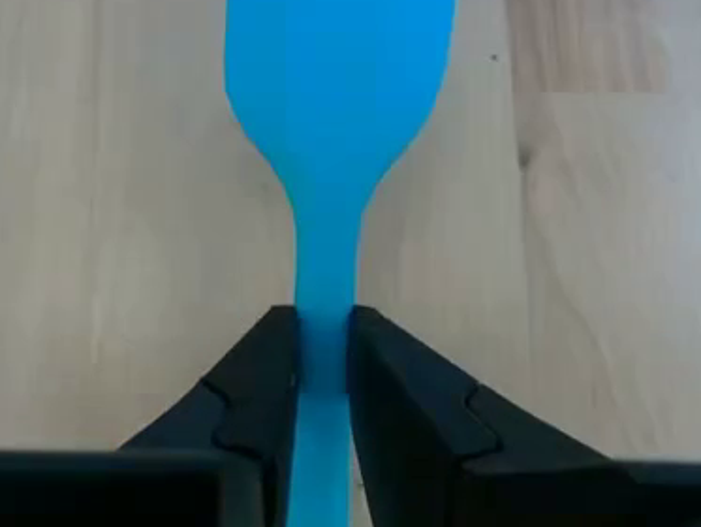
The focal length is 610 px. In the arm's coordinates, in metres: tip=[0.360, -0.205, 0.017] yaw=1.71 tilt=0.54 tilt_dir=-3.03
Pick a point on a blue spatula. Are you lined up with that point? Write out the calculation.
Blue spatula: pixel (341, 12)
Spot straight below the gripper: (308, 334)
Error right in the image ≈ 0.004 m
Error up in the image ≈ 0.056 m
Image right, in the arm's axes = (cos(yaw), sin(yaw)) = (cos(1.71), sin(1.71)) = (-0.139, 0.990)
Image up, in the arm's axes = (-sin(yaw), cos(yaw)) = (-0.990, -0.139)
Move = error right × image right + error up × image up = 0.004 × (-0.139, 0.990) + 0.056 × (-0.990, -0.139) = (-0.056, -0.004) m
New position = tip + move = (0.360, -0.205) + (-0.056, -0.004) = (0.304, -0.209) m
Distance to move = √((-0.056)² + (-0.004)²) = 0.056 m
Lined up (within 0.02 m)? 0.056 ≥ 0.02, so no
